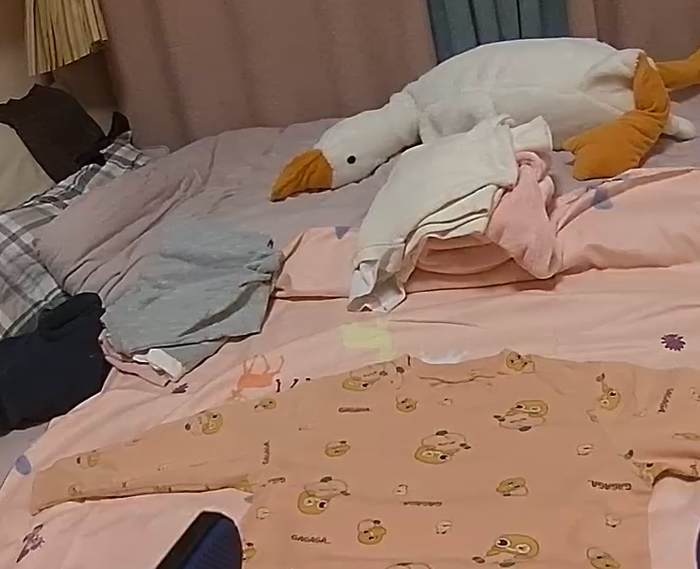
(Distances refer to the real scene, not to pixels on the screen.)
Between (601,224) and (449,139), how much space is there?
0.802 ft

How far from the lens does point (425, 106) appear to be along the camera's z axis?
3.515 feet

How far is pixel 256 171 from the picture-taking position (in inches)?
50.70

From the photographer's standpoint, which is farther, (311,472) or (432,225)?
(432,225)

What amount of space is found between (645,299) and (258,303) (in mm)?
528

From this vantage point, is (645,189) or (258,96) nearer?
(645,189)

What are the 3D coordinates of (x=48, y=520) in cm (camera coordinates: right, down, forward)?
(-38.2, 25.8, 54.4)

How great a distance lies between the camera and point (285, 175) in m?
1.064

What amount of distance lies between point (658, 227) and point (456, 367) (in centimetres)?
33.3

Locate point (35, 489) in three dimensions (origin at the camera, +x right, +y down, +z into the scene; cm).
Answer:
(-43.2, 24.2, 60.1)

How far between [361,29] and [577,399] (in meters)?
1.249

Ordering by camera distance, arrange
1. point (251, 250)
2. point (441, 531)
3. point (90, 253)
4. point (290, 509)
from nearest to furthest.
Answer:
point (441, 531) < point (290, 509) < point (251, 250) < point (90, 253)

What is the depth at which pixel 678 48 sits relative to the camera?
114.7 cm

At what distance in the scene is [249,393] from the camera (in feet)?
2.121

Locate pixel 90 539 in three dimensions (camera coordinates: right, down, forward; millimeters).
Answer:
(-299, 256, 502)

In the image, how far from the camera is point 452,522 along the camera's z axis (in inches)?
15.82

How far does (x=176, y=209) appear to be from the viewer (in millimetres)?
1176

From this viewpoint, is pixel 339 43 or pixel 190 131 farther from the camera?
pixel 190 131

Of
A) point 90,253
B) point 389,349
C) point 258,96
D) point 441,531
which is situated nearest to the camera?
point 441,531

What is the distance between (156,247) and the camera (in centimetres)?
87.4

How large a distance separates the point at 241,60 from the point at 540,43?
36.20 inches

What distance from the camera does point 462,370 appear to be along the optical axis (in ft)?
1.862

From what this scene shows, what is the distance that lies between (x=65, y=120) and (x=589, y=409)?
157.7 centimetres
